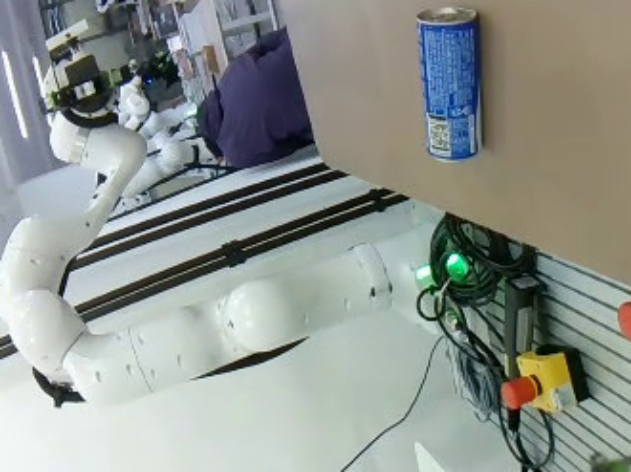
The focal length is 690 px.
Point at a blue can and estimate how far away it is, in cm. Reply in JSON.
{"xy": [450, 27], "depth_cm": 54.6}
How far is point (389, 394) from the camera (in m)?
1.891
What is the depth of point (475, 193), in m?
0.695
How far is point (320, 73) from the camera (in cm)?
103.1
